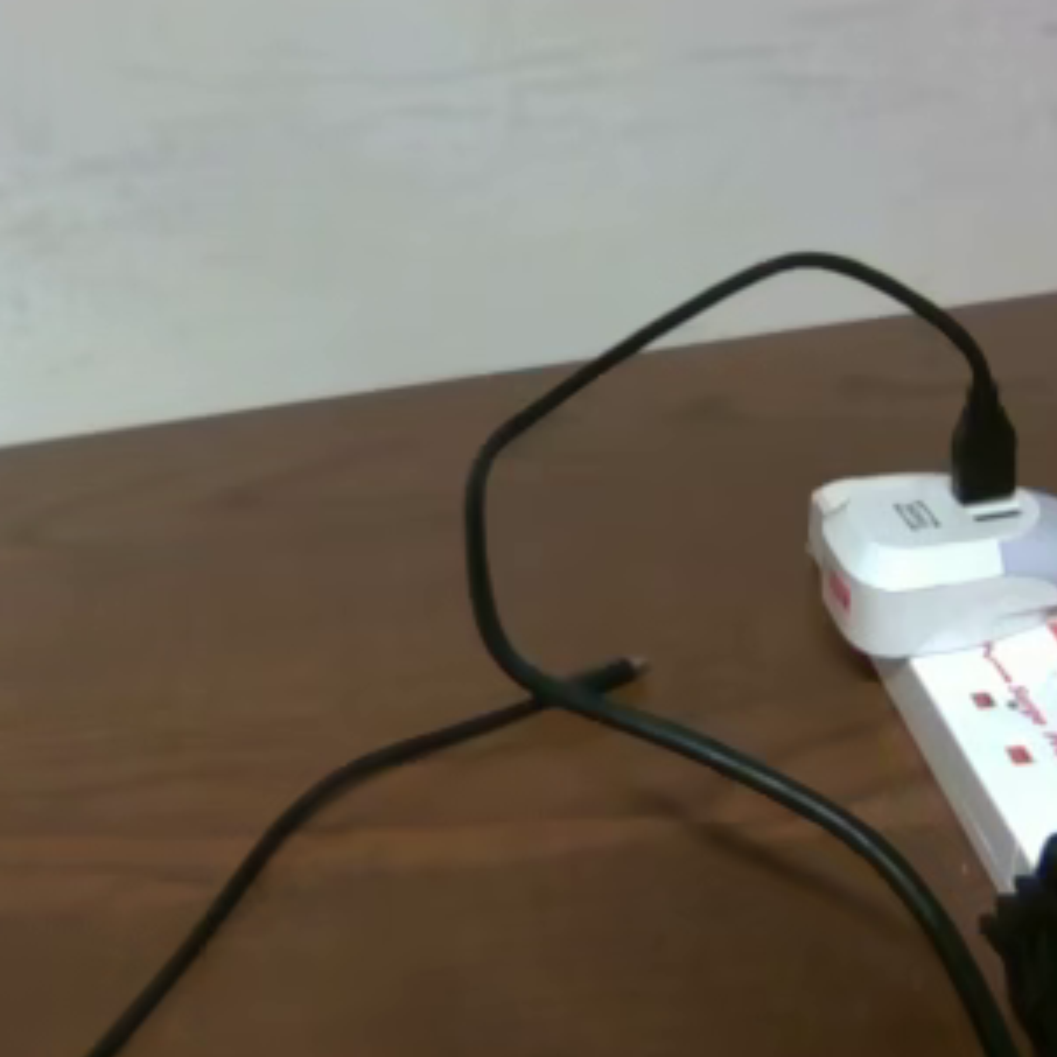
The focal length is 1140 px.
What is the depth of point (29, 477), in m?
0.604
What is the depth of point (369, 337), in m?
0.606
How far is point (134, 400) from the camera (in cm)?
62.6
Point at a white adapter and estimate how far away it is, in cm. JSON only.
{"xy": [946, 572], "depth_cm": 31.5}
